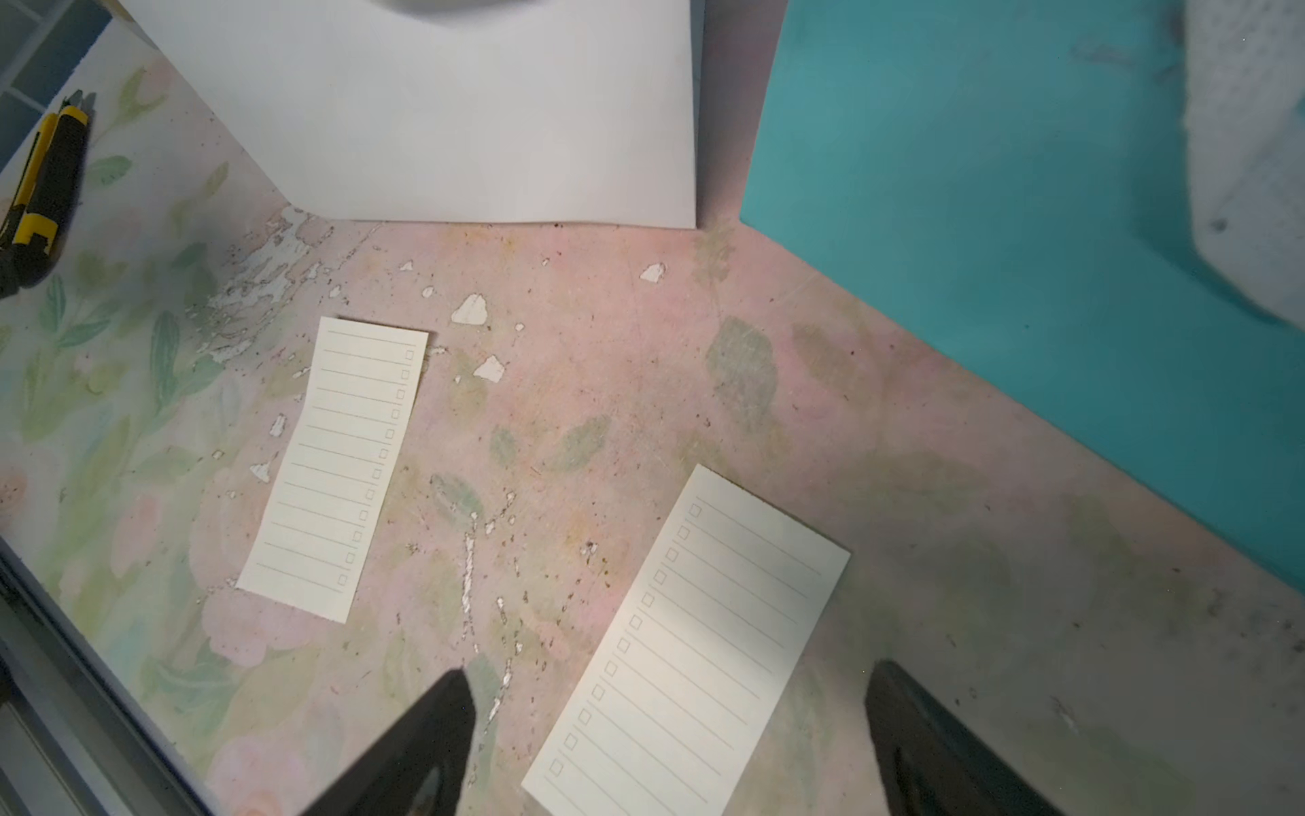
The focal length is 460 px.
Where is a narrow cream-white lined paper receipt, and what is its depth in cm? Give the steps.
Location: (650, 743)
Edges: (608, 630), (768, 718)
Size in the image = √((768 - 608)² + (718 - 630)²) = 183 px
Real size ≈ 7.0 cm
Distance = focal length × real size / size in the image = 460 × 7.0 / 183 = 17.6 cm
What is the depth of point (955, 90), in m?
0.129
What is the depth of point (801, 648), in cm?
17.7
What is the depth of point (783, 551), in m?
0.186
